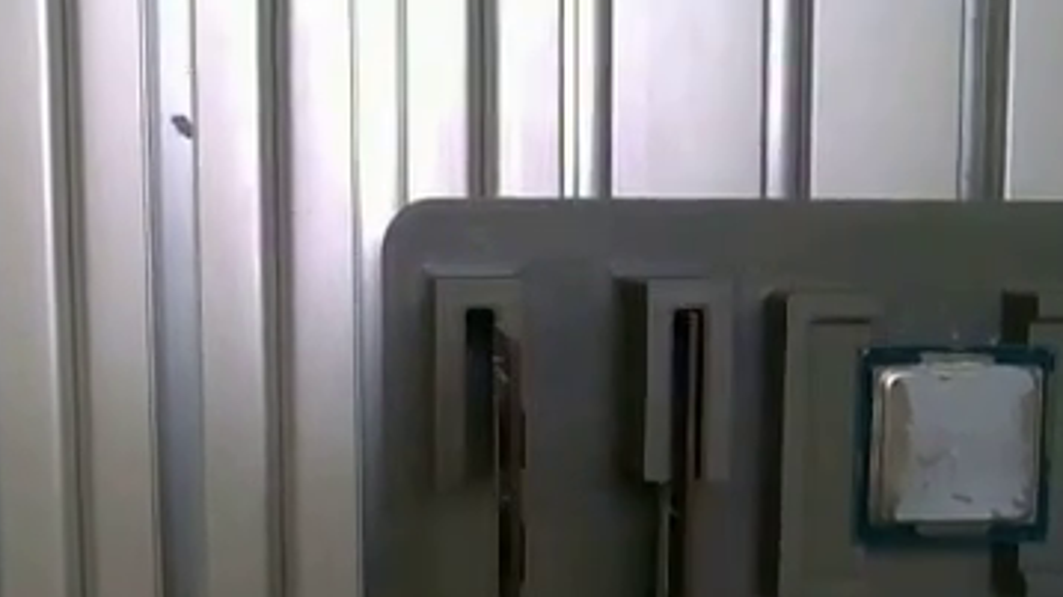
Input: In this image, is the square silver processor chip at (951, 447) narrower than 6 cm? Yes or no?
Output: Yes.
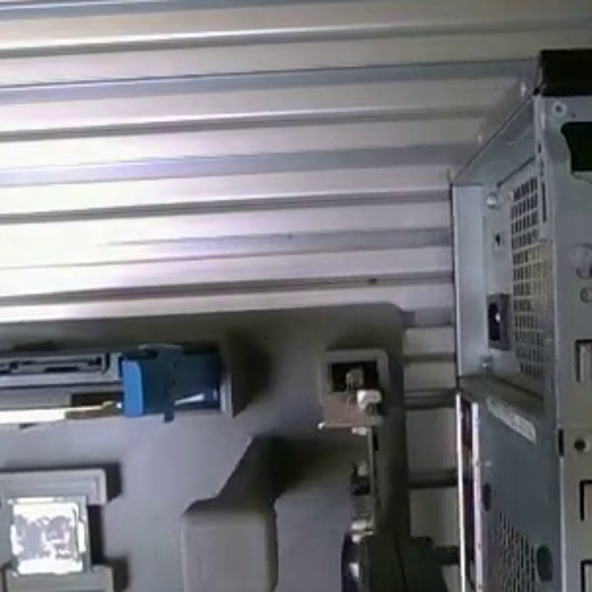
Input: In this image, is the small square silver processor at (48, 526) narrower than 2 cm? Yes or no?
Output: No.
